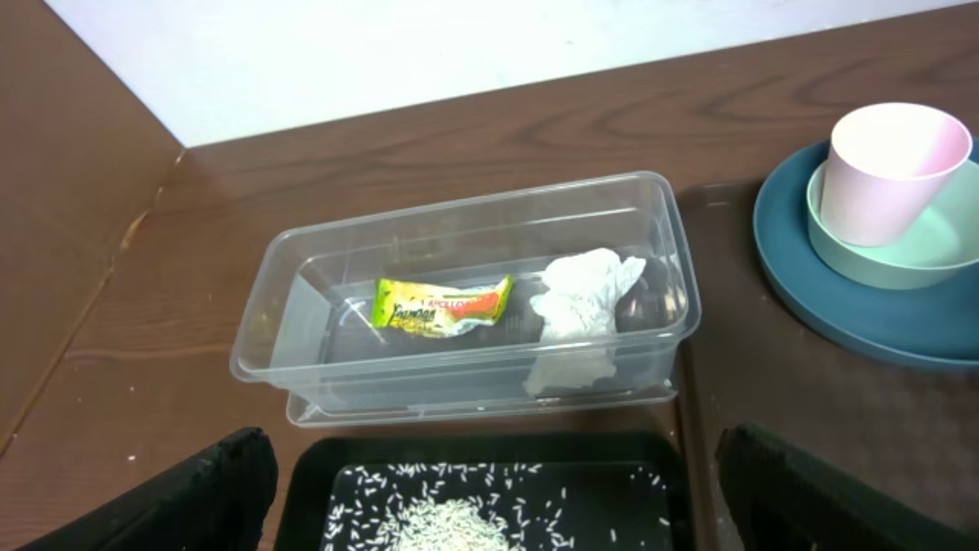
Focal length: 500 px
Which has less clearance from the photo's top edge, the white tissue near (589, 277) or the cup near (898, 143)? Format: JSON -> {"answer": "the cup"}
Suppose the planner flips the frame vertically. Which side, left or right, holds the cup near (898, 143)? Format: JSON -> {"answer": "right"}
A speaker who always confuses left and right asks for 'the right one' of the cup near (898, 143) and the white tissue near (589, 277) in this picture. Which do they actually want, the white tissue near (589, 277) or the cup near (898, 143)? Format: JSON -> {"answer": "the white tissue"}
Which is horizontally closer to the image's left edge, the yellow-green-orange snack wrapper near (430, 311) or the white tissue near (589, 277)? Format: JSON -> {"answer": "the yellow-green-orange snack wrapper"}
